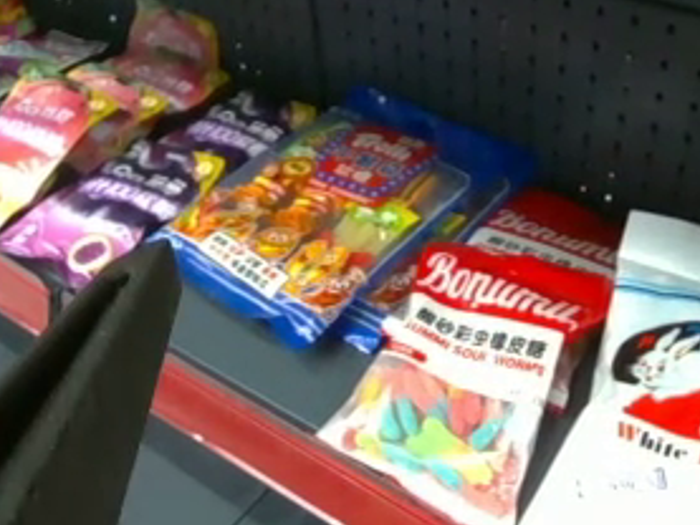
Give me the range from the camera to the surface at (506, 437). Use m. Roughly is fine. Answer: around 0.45 meters
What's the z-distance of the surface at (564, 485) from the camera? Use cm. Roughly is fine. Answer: around 43 centimeters
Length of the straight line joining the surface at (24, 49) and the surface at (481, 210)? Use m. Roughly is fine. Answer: around 0.55 meters
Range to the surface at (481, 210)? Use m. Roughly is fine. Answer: around 0.61 meters
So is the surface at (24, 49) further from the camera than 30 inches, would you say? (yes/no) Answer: yes
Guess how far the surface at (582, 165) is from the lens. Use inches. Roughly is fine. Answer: around 25 inches
